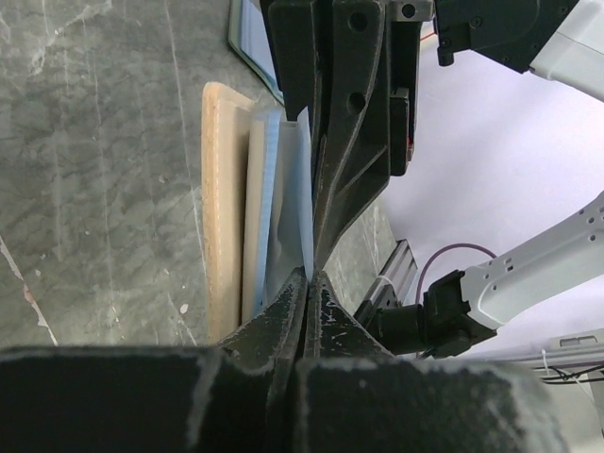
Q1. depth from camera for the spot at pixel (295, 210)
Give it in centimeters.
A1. 14.0 centimeters

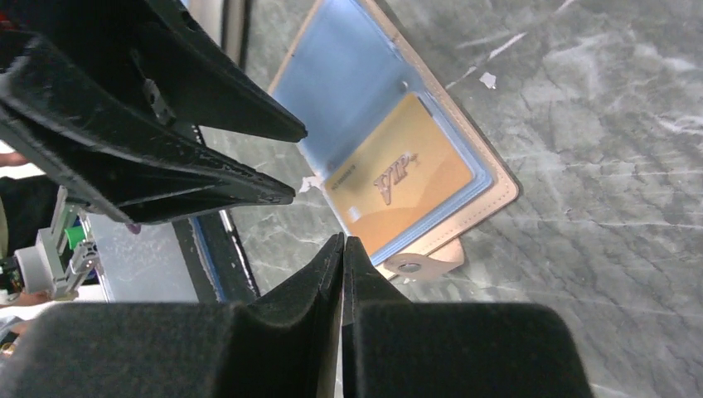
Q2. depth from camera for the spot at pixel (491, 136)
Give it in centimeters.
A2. 16.8 centimeters

